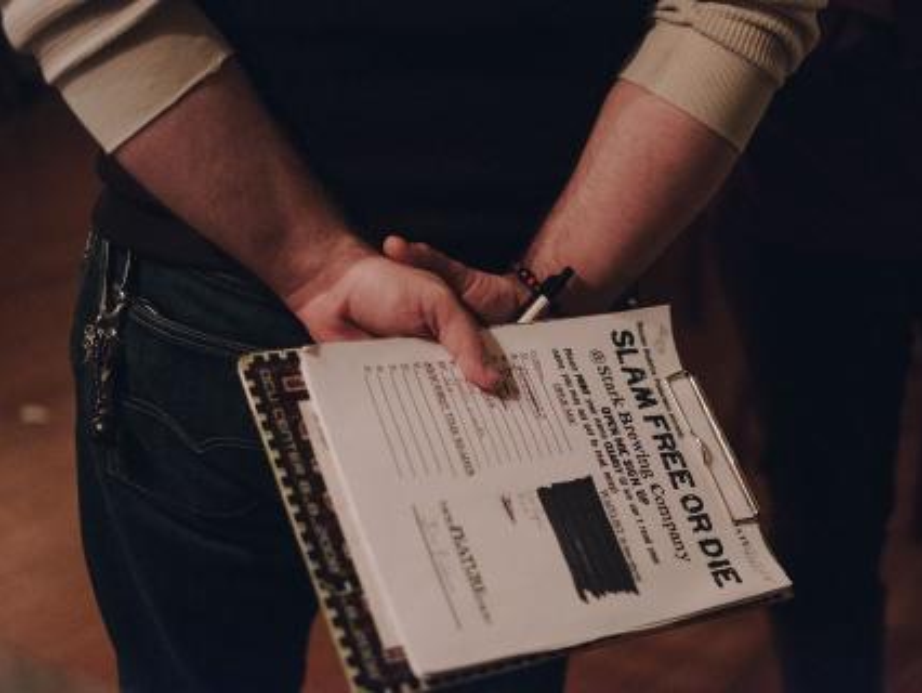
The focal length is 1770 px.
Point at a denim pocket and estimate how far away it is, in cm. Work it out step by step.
Pixel: (191, 399)
Opposite edges: (182, 271), (198, 518)
Size in the image = sqrt((198 - 182)**2 + (518 - 271)**2) = 248 px
Actual size ~ 17.4 cm
Distance = focal length * actual size / size in the image = 1770 * 17.4 / 248 = 124.2 cm
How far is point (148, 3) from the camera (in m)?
1.124
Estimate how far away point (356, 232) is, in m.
1.226
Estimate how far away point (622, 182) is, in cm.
123.2
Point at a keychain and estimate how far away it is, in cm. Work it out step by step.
Pixel: (104, 345)
Opposite edges: (98, 438), (107, 241)
Size in the image = sqrt((107 - 98)**2 + (438 - 241)**2) = 197 px
Actual size ~ 14.0 cm
Distance = focal length * actual size / size in the image = 1770 * 14.0 / 197 = 125.8 cm
